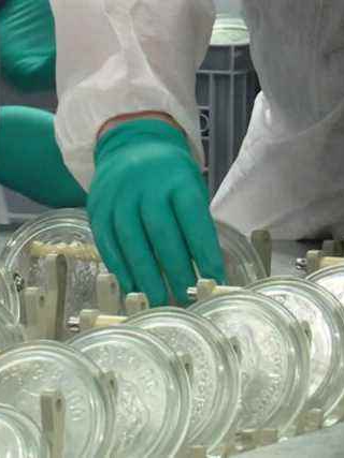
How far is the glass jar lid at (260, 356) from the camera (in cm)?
266.2
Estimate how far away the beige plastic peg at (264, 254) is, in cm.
306.2
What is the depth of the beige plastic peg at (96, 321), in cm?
273.3
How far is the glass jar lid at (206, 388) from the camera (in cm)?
261.2
